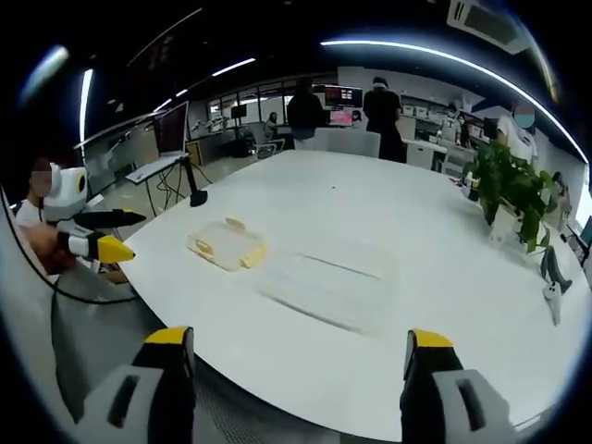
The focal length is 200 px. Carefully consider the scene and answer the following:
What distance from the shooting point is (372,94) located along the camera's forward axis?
5.830 feet

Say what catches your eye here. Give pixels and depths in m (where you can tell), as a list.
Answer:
- table (398,222): 0.449 m
- plant (507,185)
- lid (227,247): 0.395 m

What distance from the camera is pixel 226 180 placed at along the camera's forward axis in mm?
772

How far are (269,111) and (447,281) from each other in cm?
557.4

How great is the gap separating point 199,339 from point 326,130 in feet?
4.216

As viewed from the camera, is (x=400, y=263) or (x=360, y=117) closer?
(x=400, y=263)

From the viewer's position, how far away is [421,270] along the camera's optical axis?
310 millimetres

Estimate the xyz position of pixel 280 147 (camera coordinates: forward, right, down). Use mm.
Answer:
(2981, -265, -1461)

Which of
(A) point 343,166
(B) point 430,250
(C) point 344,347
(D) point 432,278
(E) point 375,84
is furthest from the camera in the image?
(E) point 375,84

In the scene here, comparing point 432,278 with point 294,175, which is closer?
point 432,278

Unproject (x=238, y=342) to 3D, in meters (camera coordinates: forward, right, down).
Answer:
(0.225, -0.078, 0.143)

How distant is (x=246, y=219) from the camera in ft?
1.601

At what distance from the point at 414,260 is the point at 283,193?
42.9 cm

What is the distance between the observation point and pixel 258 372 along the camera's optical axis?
19.1cm

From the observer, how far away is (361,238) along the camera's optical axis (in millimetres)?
402

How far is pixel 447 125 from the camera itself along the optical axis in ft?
8.480

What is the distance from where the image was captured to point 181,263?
358 mm

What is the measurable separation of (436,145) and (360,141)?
2.230m
